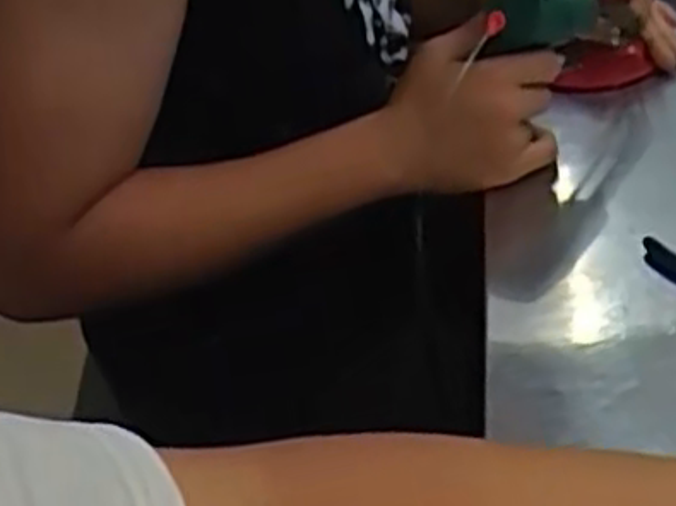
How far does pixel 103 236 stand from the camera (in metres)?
0.752

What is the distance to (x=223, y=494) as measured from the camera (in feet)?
1.134

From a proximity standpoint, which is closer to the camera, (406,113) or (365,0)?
(406,113)

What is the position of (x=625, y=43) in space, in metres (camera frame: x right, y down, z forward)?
(0.235, -0.172, 0.883)

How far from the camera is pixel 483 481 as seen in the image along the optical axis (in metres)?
0.346

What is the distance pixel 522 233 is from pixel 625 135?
0.432 ft

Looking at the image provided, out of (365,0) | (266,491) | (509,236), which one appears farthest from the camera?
(365,0)

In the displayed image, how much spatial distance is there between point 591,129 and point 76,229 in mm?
383

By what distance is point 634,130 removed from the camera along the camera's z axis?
2.679 feet

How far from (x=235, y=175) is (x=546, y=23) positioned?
0.238m

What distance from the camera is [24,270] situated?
2.430 ft

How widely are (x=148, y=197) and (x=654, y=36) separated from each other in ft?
1.462

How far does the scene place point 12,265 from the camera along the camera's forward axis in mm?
739

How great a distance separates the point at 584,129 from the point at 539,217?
111 mm

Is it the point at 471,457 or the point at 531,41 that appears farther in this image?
the point at 531,41

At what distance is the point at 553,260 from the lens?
0.760 m

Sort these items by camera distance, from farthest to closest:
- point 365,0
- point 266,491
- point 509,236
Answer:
point 365,0, point 509,236, point 266,491

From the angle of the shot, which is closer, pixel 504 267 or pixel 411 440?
pixel 411 440

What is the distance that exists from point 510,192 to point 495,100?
0.215ft

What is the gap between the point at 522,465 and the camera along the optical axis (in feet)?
1.145

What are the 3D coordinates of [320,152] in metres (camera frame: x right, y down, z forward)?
(-0.012, -0.069, 0.756)

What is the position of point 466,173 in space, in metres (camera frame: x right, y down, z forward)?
(0.089, -0.056, 0.760)

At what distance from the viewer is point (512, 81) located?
0.753 metres
